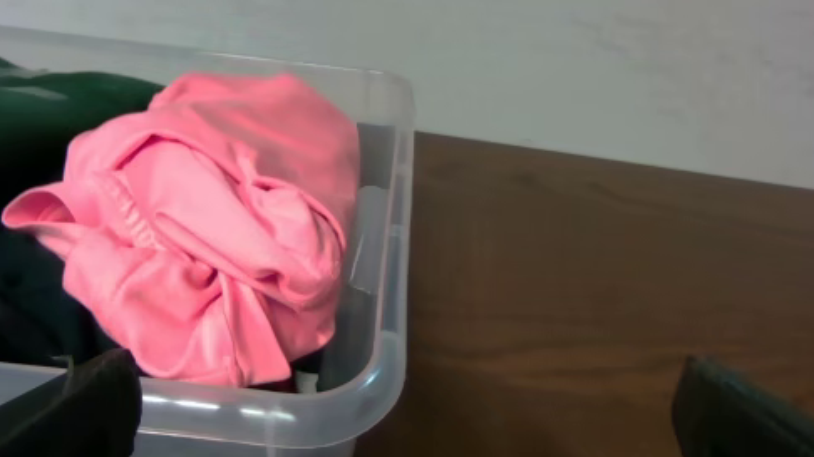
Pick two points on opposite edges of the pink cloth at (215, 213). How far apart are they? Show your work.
Real span ≈ 12.2 cm
Edges: (123, 116), (331, 334)
Apparent span = √((331 − 123)² + (334 − 116)²) = 301 px
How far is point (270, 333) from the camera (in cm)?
18.1
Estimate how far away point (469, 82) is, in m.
0.60
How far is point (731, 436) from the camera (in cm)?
8.1
